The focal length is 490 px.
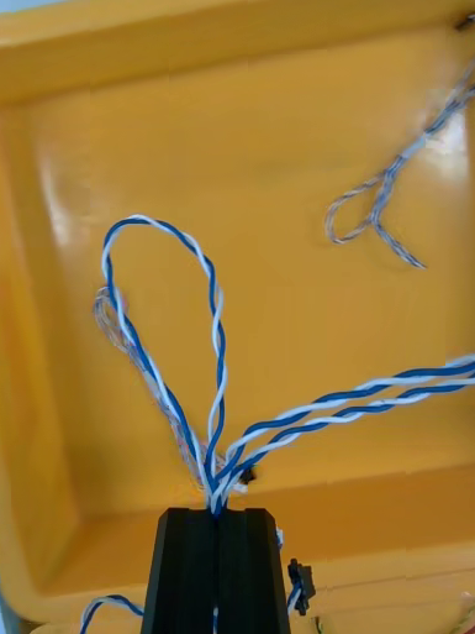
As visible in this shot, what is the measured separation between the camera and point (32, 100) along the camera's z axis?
27.7cm

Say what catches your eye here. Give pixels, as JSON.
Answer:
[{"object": "blue-white cable", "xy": [217, 336]}]

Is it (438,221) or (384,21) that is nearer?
(384,21)

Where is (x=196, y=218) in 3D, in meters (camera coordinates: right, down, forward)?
(-0.025, -0.060, 0.290)

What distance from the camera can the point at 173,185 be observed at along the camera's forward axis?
28.7 centimetres

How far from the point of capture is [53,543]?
286 millimetres

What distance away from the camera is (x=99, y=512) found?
1.062ft

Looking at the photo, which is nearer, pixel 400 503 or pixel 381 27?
pixel 381 27

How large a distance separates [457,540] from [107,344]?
0.727ft

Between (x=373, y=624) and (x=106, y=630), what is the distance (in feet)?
0.587

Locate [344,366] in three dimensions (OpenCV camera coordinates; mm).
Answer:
(66, 30, 307)

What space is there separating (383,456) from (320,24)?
0.257 meters

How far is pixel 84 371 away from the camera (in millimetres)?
307

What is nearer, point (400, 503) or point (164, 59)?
point (164, 59)

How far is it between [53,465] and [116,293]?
11.4 centimetres

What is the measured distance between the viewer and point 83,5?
0.212m

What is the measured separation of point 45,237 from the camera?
0.292 meters

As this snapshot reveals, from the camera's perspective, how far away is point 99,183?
11.29 inches
